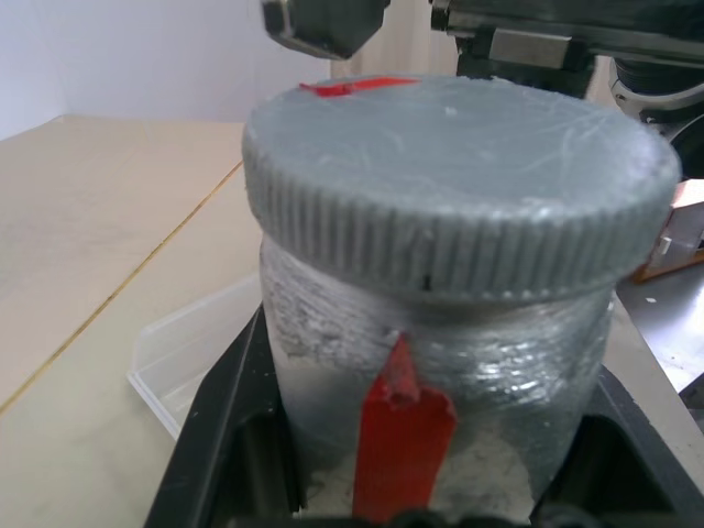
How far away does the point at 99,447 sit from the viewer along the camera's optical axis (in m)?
0.21

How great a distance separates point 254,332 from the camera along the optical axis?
0.07m

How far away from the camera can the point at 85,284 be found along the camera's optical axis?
32.2 centimetres

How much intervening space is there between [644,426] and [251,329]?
0.06m

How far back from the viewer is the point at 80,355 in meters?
0.26

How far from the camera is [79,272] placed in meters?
0.33

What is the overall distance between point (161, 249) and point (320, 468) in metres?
0.34

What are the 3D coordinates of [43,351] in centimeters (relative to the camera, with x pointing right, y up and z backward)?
(-18.9, -5.3, -26.4)

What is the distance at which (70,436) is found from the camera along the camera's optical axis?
0.705ft

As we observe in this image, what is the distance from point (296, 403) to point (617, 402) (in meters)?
0.05

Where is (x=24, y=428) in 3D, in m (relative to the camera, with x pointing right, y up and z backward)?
(-0.167, -0.083, -0.219)

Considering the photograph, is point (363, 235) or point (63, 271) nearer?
point (363, 235)

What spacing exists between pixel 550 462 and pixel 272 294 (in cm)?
4.7

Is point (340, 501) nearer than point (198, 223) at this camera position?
Yes

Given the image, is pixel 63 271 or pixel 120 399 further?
pixel 63 271

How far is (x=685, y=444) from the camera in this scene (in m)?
0.21

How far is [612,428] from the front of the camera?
6.1cm
